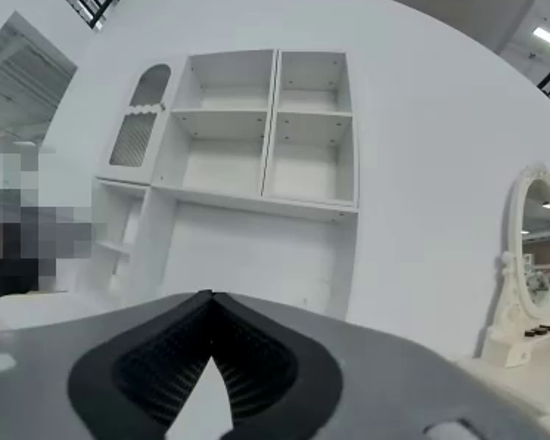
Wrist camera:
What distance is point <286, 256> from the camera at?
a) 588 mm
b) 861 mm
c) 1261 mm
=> b)
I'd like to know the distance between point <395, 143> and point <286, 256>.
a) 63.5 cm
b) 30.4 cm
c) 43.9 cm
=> a)
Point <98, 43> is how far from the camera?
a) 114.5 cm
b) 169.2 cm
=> a)
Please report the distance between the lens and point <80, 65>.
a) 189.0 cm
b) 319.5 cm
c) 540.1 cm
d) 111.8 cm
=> d)
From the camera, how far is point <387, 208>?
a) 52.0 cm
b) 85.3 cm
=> b)
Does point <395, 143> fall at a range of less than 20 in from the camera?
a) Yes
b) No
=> b)
